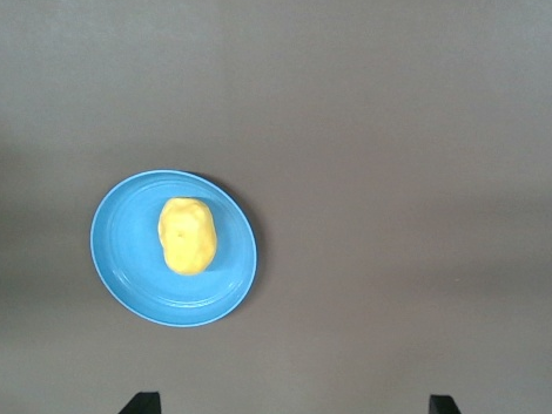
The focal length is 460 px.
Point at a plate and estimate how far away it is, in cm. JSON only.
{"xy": [166, 297], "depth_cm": 57.7}
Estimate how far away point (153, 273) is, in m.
0.569
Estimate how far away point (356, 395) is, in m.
0.618
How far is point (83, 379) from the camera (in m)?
0.623
